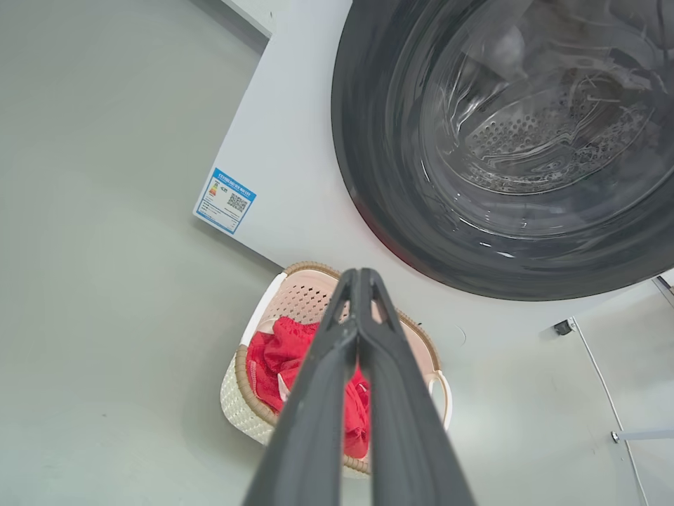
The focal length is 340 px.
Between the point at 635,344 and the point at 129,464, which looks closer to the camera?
the point at 129,464

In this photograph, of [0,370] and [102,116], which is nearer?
[0,370]

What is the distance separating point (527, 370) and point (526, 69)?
92.8 centimetres

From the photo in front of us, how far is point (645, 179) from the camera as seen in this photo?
0.393 metres

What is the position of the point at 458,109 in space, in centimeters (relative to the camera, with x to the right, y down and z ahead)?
(14.5, -17.1, 40.7)

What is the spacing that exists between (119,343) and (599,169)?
67.1 cm

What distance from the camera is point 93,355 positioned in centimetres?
43.2

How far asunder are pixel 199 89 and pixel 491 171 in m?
0.736

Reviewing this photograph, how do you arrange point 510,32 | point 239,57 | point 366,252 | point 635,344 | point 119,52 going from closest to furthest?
1. point 510,32
2. point 366,252
3. point 119,52
4. point 239,57
5. point 635,344

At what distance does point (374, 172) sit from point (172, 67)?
27.56 inches

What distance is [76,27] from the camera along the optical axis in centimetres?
74.8

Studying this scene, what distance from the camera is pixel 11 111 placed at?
0.559 meters

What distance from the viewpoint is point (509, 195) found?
465mm

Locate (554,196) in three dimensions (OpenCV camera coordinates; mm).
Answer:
(303, -79, 458)

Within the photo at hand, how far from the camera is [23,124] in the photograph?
559 millimetres

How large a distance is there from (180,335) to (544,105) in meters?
0.572

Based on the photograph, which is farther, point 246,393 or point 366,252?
point 366,252

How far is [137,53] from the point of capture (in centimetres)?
81.0

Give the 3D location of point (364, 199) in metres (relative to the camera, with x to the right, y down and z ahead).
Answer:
(0.037, -0.071, 0.458)

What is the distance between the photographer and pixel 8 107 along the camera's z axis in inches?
22.00

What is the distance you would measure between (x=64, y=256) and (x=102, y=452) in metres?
0.269

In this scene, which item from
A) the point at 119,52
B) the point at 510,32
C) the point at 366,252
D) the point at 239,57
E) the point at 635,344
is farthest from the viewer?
the point at 635,344

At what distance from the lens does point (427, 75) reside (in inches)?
14.78
